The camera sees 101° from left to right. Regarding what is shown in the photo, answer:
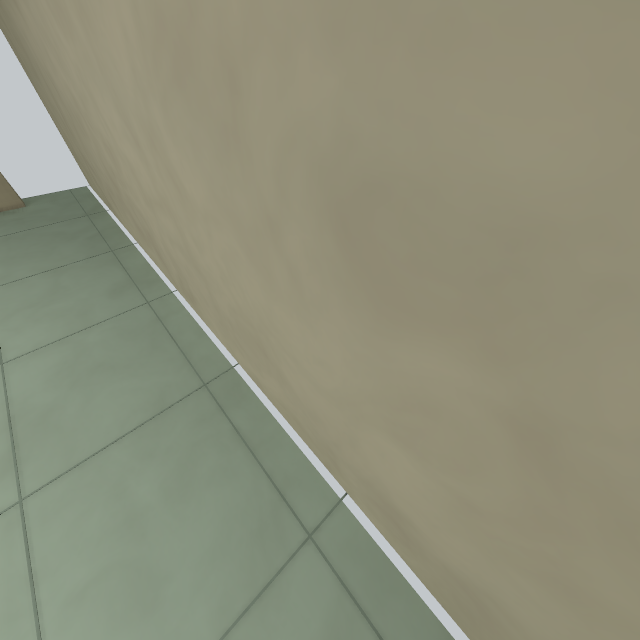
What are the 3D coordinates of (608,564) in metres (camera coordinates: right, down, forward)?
(0.407, 0.345, 0.370)

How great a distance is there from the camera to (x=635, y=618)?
38.0 cm

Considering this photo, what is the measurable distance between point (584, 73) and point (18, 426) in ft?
7.720

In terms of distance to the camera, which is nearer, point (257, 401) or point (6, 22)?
point (257, 401)

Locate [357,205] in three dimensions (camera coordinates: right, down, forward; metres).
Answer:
(0.056, -0.172, 0.394)

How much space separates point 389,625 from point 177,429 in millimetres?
1274

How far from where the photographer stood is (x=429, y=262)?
35.1cm

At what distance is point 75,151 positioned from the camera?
2.949 meters

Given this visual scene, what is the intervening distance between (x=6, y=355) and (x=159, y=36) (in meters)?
2.266

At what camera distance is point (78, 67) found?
1.174 m

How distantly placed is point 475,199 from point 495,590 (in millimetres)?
919

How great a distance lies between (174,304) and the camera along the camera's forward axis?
2.131 metres

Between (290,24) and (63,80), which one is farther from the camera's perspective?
(63,80)

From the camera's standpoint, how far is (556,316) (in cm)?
27.2

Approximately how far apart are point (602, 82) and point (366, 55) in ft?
0.713

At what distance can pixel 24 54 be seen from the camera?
2244 millimetres

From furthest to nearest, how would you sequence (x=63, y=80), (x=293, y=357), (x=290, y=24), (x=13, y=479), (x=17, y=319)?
(x=17, y=319) → (x=63, y=80) → (x=13, y=479) → (x=293, y=357) → (x=290, y=24)

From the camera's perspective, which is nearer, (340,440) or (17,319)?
(340,440)

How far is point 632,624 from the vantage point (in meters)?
0.389

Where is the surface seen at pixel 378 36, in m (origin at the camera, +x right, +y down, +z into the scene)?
(0.060, -0.292, 0.270)

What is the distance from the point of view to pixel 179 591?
3.384ft

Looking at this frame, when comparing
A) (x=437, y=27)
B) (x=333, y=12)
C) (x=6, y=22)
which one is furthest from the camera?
(x=6, y=22)

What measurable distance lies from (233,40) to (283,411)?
4.616 feet
